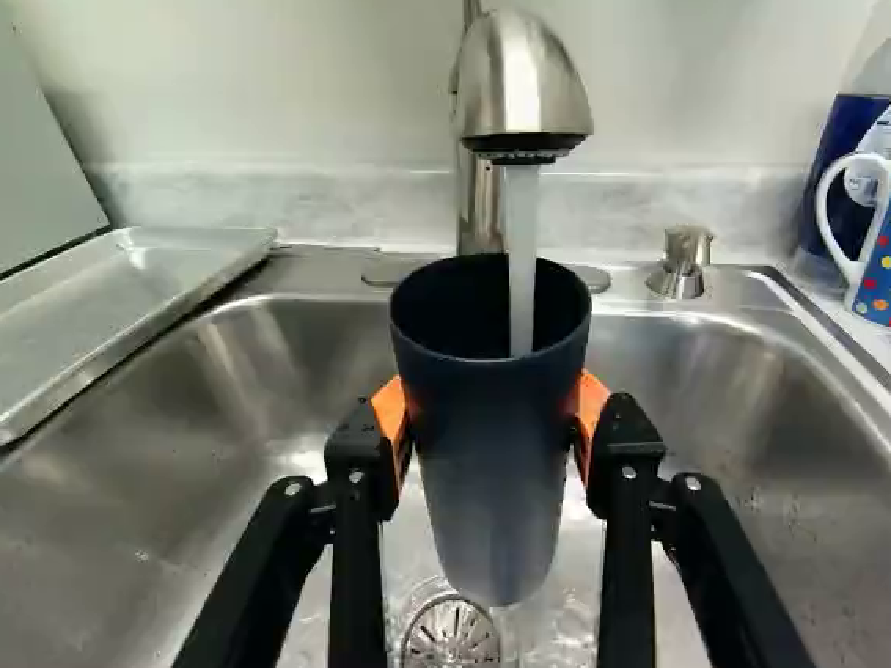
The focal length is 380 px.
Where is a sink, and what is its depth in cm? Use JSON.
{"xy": [726, 442], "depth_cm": 35.2}
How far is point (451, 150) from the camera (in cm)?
43.2
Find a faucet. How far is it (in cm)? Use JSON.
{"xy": [522, 79], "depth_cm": 12.5}
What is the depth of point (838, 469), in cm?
25.0
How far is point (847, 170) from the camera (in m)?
0.31
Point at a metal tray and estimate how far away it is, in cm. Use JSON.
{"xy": [115, 307], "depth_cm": 41.1}
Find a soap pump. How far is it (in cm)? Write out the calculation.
Location: (682, 258)
Edges: (672, 297), (685, 225)
Size in pixels = √((685 − 672)² + (297 − 225)²) = 73 px
Actual size ≈ 6.8 cm
Distance from the camera = focal length × actual size ÷ size in pixels = 380 × 6.8 ÷ 73 = 35.4 cm
